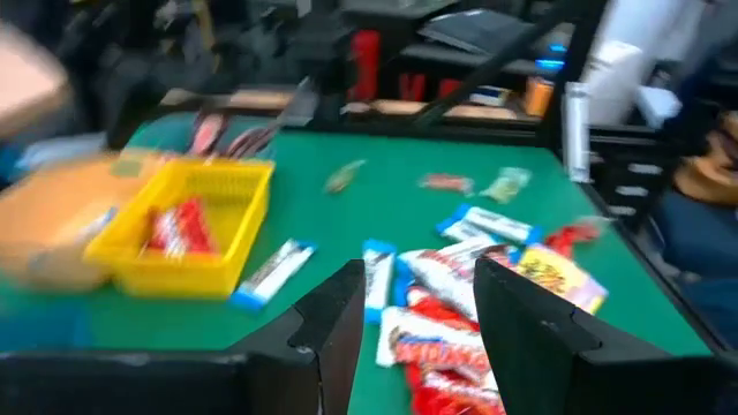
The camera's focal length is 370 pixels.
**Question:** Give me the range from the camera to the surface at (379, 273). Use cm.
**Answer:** 34.6 centimetres

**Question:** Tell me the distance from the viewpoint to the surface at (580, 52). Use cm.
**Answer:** 53.0 centimetres

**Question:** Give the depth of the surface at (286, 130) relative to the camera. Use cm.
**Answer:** 60.3 centimetres

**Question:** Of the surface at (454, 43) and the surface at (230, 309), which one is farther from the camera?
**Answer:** the surface at (454, 43)

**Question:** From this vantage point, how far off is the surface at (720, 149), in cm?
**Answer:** 102.1 centimetres

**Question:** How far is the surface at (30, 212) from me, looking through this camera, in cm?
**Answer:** 34.7 centimetres

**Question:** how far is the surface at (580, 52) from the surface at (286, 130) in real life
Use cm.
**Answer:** 45.4 centimetres

